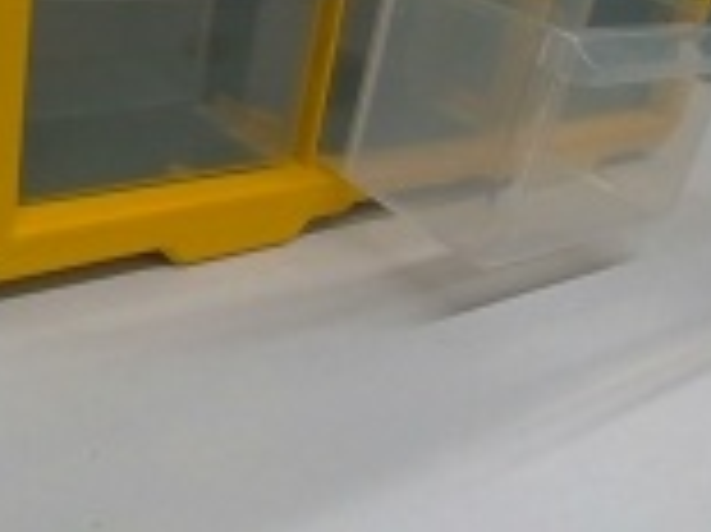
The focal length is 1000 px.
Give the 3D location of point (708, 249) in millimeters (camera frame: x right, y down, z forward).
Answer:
(149, -7, 434)

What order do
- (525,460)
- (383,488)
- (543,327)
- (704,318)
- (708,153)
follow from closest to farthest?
1. (383,488)
2. (525,460)
3. (543,327)
4. (704,318)
5. (708,153)

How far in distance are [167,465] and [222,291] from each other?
0.09 meters

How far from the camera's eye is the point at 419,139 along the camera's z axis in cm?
33.0

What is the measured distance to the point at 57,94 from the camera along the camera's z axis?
0.940 ft

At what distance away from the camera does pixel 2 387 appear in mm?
259

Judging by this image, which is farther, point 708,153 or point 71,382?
point 708,153

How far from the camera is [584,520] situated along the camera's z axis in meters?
0.26

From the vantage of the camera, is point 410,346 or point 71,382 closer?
point 71,382

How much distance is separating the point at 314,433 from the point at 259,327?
0.05 metres

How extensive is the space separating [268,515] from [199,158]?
137mm

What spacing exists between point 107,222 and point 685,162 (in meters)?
0.22

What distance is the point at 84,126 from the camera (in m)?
0.30

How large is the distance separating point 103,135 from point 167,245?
42 millimetres

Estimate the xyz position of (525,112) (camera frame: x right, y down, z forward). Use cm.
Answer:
(5.0, -4.6, 30.1)

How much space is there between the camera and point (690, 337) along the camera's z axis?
0.36 meters

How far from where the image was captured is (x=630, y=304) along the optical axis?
1.234 feet

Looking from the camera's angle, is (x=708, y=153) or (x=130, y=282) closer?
(x=130, y=282)

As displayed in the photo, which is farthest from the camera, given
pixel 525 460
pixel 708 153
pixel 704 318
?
pixel 708 153

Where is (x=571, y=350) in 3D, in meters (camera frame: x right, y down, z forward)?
(0.070, 0.027, 0.336)

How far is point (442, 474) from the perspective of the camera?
26.6 centimetres

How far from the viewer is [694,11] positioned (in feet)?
1.22
